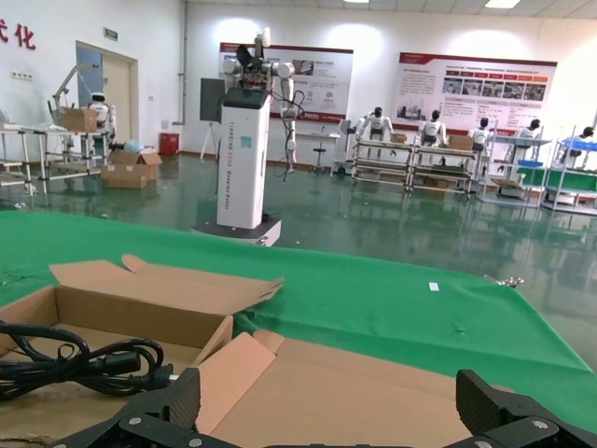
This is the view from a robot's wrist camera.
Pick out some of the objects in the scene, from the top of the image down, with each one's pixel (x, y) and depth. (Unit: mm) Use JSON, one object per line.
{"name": "wall poster", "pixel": [323, 75], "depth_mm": 6412}
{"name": "white robot", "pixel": [252, 81], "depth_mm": 2456}
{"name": "wall poster", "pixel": [465, 91], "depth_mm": 6111}
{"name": "brown cardboard box", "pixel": [76, 119], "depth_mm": 4768}
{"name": "white robot", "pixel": [379, 123], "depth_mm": 6099}
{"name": "white robot", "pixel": [433, 132], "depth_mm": 5911}
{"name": "white robot", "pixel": [480, 135], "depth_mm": 5738}
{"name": "brown cardboard box", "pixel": [396, 137], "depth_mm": 6067}
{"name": "brown cardboard box", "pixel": [456, 142], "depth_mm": 5862}
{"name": "red box", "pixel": [169, 143], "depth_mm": 6947}
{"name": "metal shelf rack", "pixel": [360, 164], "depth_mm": 6189}
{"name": "brown cardboard box", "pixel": [123, 169], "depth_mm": 4955}
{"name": "metal shelf rack", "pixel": [15, 173], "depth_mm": 4250}
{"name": "open cardboard box", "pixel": [188, 312], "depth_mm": 450}
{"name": "black coiled cable", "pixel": [100, 370], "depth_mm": 353}
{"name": "brown cardboard box", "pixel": [266, 388], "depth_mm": 370}

